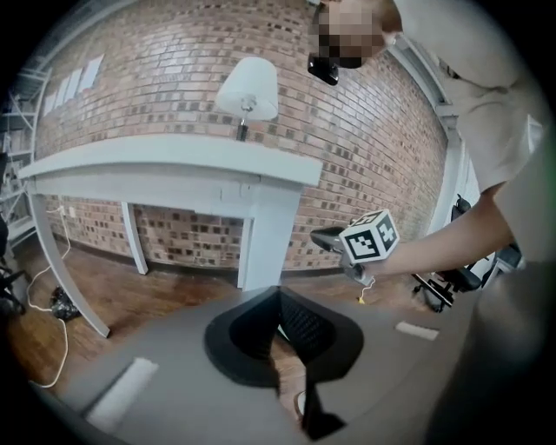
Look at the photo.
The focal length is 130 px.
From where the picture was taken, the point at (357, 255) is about 20.5 cm away.
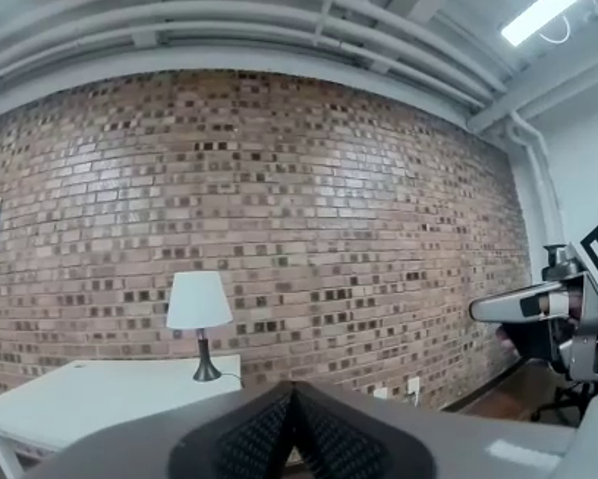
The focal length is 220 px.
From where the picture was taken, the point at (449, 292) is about 132.0 cm away.
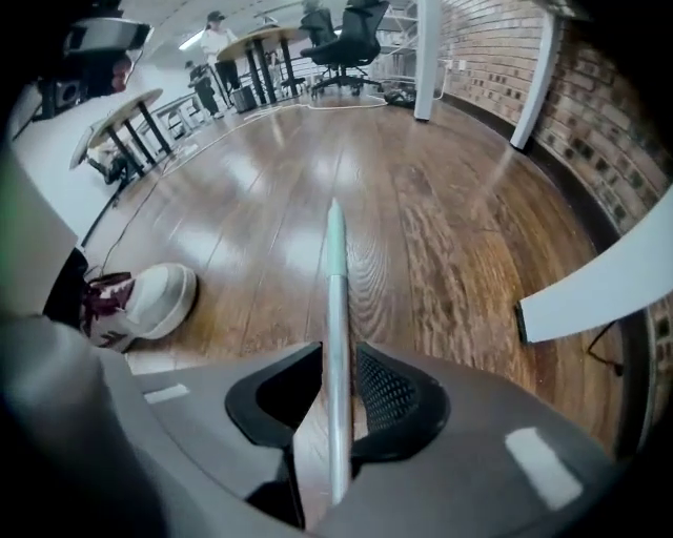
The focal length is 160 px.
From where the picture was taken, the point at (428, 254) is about 17.2 cm away.
